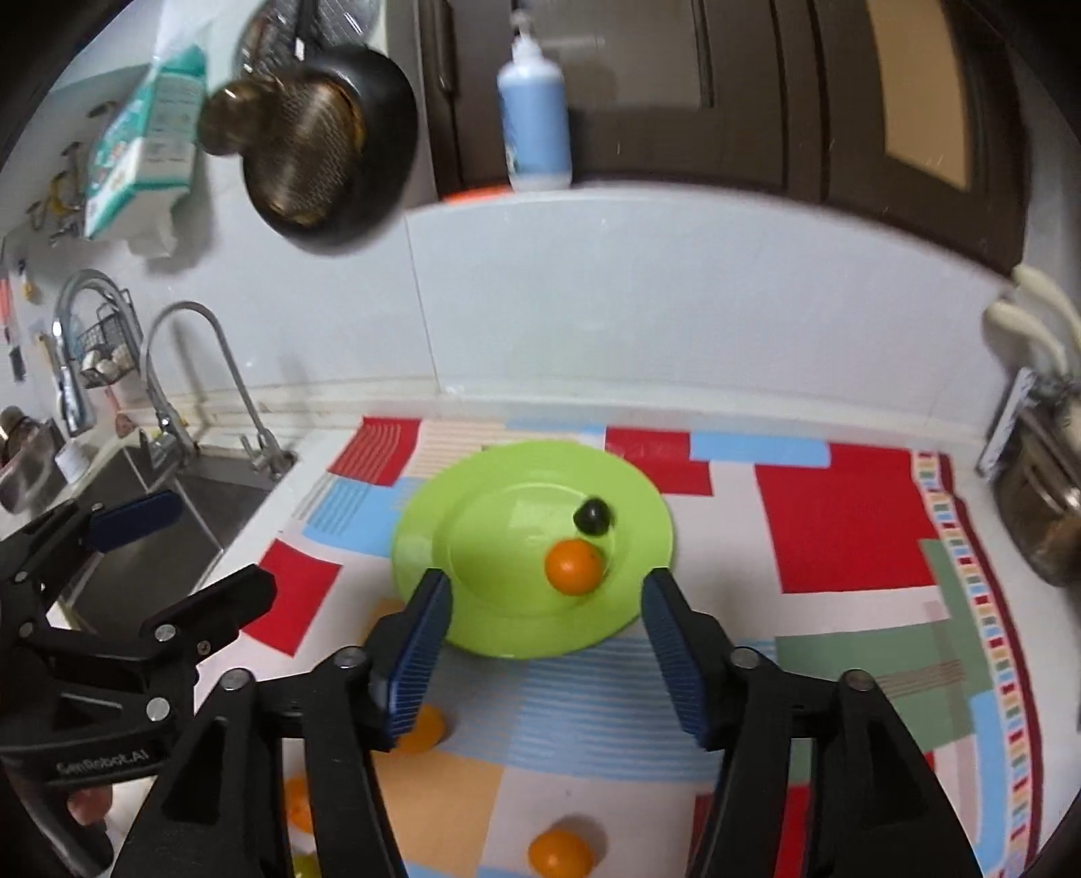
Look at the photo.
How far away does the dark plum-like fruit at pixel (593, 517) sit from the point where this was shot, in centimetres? 31.3
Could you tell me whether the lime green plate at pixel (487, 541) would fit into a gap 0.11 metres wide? No.
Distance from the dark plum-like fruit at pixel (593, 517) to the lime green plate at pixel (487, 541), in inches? 3.4
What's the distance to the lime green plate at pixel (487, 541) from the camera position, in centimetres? 32.9
